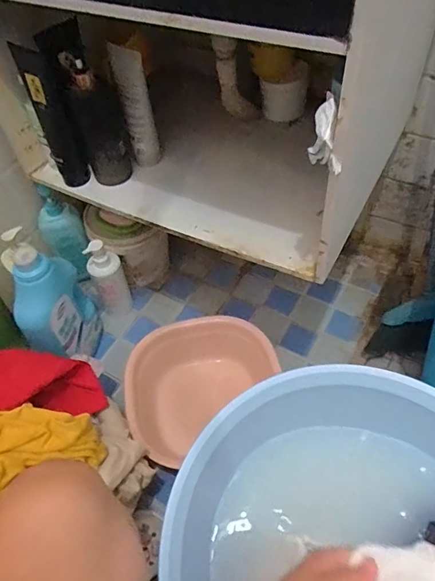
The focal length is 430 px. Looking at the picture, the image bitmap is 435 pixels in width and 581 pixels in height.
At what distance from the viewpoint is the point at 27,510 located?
1.073 feet

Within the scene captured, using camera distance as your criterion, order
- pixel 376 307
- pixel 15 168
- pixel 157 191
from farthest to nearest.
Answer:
1. pixel 376 307
2. pixel 15 168
3. pixel 157 191

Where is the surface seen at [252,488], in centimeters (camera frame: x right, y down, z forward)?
(4.5, 25.9, 56.6)

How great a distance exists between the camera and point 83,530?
0.337 metres

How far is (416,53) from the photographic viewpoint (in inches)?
26.04

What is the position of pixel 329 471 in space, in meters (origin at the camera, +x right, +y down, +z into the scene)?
(0.150, 0.242, 0.577)

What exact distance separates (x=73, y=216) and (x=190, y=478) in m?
0.642

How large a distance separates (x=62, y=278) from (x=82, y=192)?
159 mm

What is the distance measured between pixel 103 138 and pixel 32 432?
1.498ft

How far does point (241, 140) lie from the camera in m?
0.798

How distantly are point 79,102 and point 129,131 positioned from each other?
0.092 meters

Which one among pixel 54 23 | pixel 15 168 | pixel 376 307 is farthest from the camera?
pixel 376 307

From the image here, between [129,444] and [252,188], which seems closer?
[129,444]

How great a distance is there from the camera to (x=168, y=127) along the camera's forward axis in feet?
2.736

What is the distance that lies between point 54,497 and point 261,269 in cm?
76.7

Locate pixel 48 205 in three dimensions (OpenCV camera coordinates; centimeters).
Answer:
(-35.0, -17.7, 89.7)

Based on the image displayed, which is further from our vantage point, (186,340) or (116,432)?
(186,340)

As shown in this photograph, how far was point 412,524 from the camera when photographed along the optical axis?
1.750 ft

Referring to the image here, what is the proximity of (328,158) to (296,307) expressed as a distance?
1.956 feet

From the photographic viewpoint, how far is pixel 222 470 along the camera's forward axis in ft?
1.742

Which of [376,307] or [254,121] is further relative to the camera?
[376,307]

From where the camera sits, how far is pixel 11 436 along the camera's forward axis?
0.578 m

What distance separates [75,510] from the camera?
34.1 centimetres
